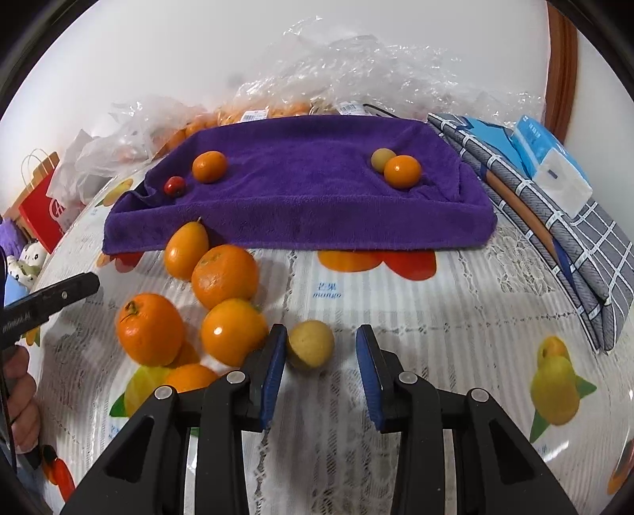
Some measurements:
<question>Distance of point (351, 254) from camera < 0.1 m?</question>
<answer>No</answer>
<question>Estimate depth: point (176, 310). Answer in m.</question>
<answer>Seen from the camera, point (176, 310) lies at a depth of 0.122 m.</answer>
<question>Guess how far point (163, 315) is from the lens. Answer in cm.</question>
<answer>Point (163, 315) lies at roughly 10.8 cm from the camera.</answer>
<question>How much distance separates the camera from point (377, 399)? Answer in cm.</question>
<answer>The distance between the lens and point (377, 399) is 6.9 cm.</answer>
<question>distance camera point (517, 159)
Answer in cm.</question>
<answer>Point (517, 159) appears at a camera distance of 22.0 cm.</answer>
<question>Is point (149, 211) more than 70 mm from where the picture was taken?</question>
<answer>Yes</answer>
